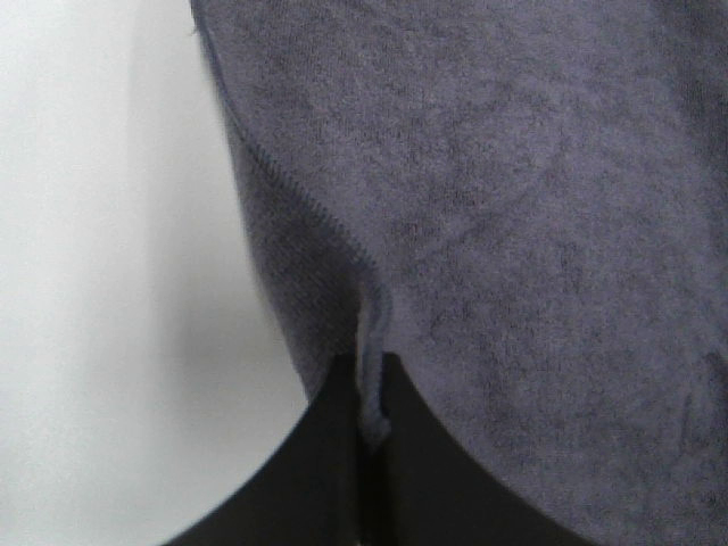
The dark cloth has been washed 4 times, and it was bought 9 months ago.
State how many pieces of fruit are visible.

No pieces of fruit

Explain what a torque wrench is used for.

A torque wrench is used to tighten a bolt or nut to a specific torque.

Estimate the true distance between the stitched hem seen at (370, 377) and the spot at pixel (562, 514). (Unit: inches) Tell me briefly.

About 5.7 inches.

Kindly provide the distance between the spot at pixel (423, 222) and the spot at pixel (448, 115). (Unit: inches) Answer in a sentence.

I'd say 2.0 inches.

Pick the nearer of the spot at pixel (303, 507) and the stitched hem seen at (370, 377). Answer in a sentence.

The spot at pixel (303, 507) is closer to the camera.

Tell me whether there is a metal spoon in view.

No, there is no metal spoon in view.

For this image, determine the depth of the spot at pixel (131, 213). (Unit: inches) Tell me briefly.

Looks like 7.3 inches.

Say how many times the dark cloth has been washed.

The dark cloth has been washed 4 times.

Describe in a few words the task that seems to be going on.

Handling a piece of cloth

